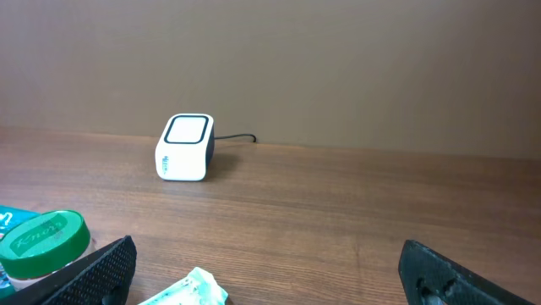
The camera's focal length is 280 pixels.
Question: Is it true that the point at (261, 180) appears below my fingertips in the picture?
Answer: no

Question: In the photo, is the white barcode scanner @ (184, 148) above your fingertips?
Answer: yes

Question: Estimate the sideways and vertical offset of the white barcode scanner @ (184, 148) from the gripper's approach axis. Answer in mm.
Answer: 148 left, 123 down

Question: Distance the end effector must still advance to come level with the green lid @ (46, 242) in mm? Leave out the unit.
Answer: 112

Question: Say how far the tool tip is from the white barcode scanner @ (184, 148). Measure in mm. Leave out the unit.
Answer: 412

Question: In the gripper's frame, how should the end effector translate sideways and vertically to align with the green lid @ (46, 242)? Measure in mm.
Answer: 197 left, 102 down

